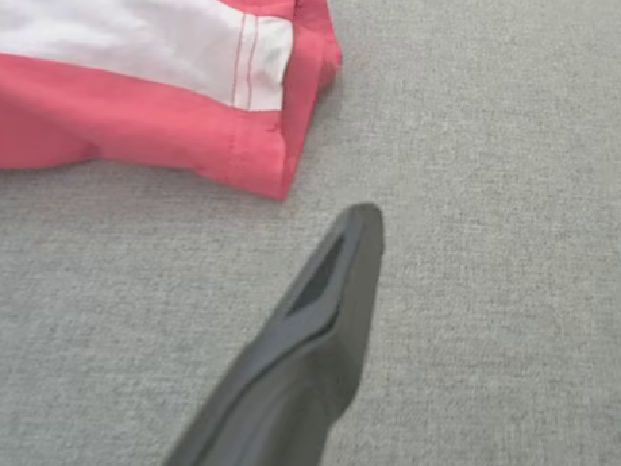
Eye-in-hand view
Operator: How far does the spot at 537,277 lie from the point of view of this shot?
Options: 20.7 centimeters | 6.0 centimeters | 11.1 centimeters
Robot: 20.7 centimeters
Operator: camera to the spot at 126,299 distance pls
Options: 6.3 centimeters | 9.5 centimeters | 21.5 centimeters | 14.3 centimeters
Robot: 21.5 centimeters
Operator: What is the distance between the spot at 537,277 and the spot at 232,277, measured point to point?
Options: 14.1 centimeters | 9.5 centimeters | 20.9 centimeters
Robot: 9.5 centimeters
